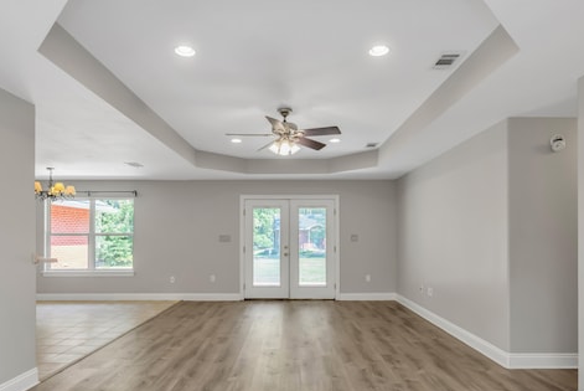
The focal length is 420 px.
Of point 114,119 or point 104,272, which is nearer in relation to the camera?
point 114,119

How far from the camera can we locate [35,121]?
3872 mm

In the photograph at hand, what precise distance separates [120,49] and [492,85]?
9.02 ft

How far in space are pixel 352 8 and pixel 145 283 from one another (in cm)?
711

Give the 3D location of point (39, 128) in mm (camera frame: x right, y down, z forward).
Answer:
(-2613, -689, 4383)

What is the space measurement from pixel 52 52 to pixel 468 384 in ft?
13.3

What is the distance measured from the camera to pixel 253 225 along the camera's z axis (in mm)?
8325

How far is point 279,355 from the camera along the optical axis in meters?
4.44

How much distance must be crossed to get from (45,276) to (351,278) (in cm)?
600

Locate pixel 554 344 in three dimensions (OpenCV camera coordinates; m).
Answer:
(2.54, 1.44, 4.03)

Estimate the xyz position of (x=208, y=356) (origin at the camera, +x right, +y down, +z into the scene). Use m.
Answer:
(-0.87, 1.70, 4.40)

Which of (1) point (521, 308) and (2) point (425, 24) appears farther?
(1) point (521, 308)

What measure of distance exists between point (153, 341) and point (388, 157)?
4.04 metres

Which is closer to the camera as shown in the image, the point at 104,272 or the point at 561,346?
the point at 561,346

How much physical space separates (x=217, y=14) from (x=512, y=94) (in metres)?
2.40

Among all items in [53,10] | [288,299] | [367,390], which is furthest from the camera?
[288,299]

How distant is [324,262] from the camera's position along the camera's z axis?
8289 millimetres

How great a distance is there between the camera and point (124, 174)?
767 cm

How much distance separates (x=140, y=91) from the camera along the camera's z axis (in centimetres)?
399

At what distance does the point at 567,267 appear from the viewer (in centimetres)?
408

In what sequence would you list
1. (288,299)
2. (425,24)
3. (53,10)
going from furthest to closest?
(288,299) > (425,24) > (53,10)

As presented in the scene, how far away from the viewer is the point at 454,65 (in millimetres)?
3379

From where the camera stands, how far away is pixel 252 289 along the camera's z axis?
324 inches
